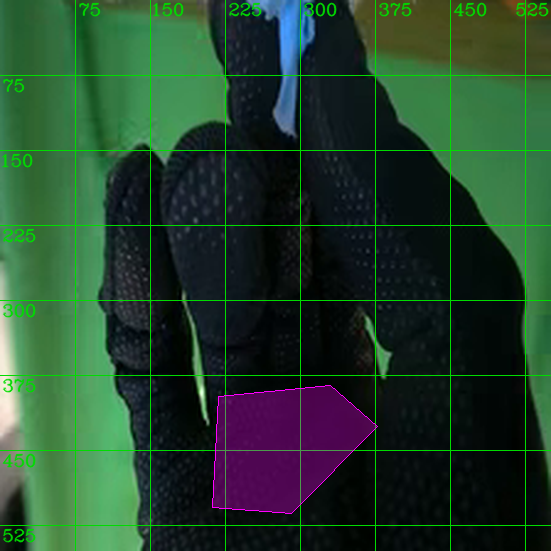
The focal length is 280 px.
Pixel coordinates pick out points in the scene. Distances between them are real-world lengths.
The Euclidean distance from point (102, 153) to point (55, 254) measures 7.1 in.
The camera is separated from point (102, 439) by 28.8 in.
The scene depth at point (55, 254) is 26.5 in.
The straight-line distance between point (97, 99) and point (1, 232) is 11.1 in.
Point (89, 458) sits 28.8 in from the camera.
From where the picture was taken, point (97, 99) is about 25.7 in away.
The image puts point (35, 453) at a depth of 28.4 in.
